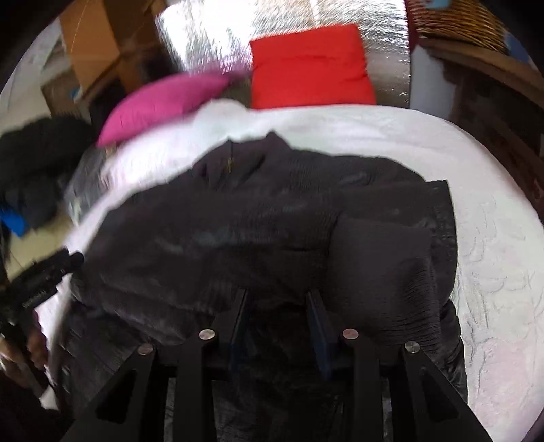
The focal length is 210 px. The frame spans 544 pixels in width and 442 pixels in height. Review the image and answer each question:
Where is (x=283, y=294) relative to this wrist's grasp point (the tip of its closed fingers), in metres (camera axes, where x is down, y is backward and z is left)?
(-0.001, -0.002, -0.004)

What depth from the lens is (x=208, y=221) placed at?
0.592 feet

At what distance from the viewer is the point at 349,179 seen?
0.216 metres

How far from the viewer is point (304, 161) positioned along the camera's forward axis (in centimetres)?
25.6

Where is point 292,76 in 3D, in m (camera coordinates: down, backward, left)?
(-0.499, -0.498, -0.053)

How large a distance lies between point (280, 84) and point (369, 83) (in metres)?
0.281

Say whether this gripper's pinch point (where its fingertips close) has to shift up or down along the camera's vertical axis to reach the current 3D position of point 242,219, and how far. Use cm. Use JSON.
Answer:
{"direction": "up", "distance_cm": 5.3}

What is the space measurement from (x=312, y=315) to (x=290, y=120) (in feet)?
1.420

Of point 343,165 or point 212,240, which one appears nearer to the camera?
point 212,240

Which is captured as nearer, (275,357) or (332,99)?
(275,357)

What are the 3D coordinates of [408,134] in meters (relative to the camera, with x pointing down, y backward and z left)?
(-0.207, -0.311, -0.262)

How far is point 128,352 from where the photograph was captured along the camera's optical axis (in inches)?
5.62

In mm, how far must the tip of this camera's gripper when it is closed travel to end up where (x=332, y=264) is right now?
41

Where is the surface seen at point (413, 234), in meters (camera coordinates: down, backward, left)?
(-0.003, -0.133, -0.104)

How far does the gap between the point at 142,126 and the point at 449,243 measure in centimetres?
66.8

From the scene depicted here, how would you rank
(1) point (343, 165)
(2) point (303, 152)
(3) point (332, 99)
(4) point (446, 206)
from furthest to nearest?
(3) point (332, 99), (2) point (303, 152), (1) point (343, 165), (4) point (446, 206)

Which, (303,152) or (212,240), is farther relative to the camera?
(303,152)

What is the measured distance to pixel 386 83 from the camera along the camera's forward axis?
0.549m

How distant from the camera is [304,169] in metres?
0.245

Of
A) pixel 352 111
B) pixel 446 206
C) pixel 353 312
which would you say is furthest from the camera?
pixel 352 111

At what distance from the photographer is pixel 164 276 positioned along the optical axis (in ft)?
0.490

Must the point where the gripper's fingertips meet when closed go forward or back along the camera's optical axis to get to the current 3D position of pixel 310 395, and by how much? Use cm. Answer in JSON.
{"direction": "back", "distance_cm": 2.4}

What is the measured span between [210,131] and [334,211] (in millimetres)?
414

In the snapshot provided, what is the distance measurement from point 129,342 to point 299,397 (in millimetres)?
163

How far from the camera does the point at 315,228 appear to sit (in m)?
0.153

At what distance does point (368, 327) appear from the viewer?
104 mm

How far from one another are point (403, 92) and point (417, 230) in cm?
80.7
